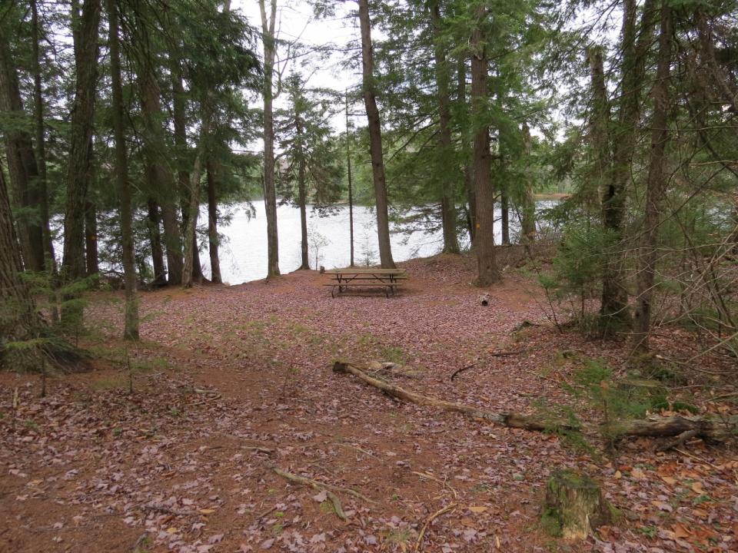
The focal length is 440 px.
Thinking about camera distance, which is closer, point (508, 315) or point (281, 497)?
point (281, 497)

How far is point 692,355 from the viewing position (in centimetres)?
573

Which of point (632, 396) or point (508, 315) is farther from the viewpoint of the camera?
point (508, 315)

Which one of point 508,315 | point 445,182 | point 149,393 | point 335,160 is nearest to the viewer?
point 149,393

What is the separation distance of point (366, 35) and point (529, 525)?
14951 millimetres

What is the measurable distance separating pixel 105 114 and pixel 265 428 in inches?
233

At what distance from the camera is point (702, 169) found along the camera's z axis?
15.4 feet

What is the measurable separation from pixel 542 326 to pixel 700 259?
4140mm

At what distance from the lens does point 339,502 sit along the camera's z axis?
329 centimetres

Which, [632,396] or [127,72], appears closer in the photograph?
[632,396]

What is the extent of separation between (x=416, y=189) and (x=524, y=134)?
6.48m

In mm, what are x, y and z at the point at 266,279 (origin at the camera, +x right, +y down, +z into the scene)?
(-4166, 140, 17797)

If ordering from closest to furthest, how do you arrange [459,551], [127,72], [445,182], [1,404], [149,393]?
[459,551] → [1,404] → [149,393] → [127,72] → [445,182]

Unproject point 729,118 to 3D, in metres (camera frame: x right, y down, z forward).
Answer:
(3.78, -1.65, 4.59)

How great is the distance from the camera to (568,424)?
4.45 m

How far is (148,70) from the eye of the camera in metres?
6.20

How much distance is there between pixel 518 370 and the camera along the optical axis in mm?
6879

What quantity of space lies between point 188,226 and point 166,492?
40.9 feet

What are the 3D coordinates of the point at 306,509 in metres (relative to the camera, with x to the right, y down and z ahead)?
(-0.46, 1.71, 3.21)

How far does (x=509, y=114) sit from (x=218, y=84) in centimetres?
1050

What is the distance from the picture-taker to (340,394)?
20.1 feet

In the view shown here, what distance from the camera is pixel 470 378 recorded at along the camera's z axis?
6.75m

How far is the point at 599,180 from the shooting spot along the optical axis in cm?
615
